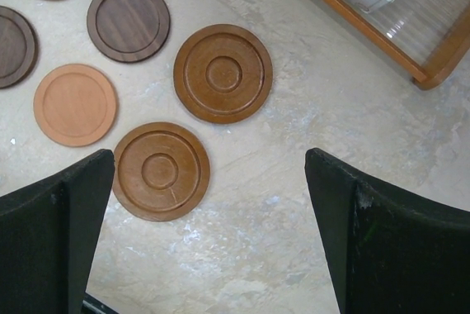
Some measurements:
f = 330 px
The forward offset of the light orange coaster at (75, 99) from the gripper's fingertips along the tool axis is 6.2 in.
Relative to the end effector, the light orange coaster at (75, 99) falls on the left.
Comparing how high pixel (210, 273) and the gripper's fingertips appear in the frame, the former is lower.
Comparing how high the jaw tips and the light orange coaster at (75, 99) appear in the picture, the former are lower.
